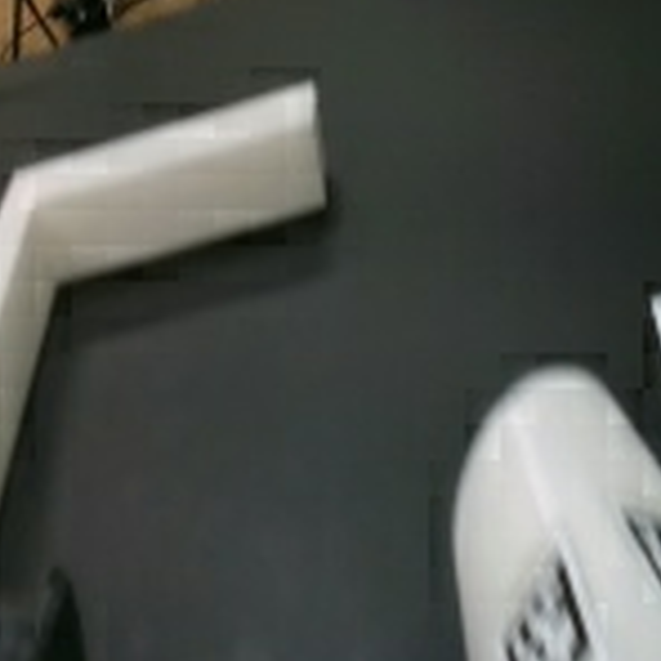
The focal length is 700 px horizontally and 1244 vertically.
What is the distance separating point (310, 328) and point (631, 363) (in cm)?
14.5

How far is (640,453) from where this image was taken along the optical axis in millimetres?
200

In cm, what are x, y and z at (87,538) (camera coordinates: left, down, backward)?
(10.4, 5.0, -31.2)

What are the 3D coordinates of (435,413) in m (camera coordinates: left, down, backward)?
(-0.045, 0.020, -0.299)

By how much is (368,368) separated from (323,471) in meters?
0.037

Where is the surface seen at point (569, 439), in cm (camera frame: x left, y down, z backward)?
(-6.8, 1.8, -20.0)

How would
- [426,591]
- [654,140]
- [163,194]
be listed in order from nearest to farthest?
[426,591] → [654,140] → [163,194]

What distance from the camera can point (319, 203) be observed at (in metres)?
0.377

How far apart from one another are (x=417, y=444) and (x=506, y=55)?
17.6 centimetres

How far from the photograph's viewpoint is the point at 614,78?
0.375m

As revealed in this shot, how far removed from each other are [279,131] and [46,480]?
0.473 feet

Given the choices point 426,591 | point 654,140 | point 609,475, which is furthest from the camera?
point 654,140

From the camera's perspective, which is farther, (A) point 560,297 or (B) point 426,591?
(A) point 560,297

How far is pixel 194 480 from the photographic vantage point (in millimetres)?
313

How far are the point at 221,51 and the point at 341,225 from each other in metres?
0.158

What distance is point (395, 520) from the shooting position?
0.920 feet

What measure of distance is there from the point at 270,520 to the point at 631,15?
0.267m

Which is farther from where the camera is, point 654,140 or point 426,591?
point 654,140

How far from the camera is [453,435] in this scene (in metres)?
0.292

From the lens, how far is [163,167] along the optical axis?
0.374 meters

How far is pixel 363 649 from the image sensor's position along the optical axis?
0.259 meters

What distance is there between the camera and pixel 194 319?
361 millimetres

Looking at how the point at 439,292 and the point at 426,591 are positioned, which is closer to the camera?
the point at 426,591
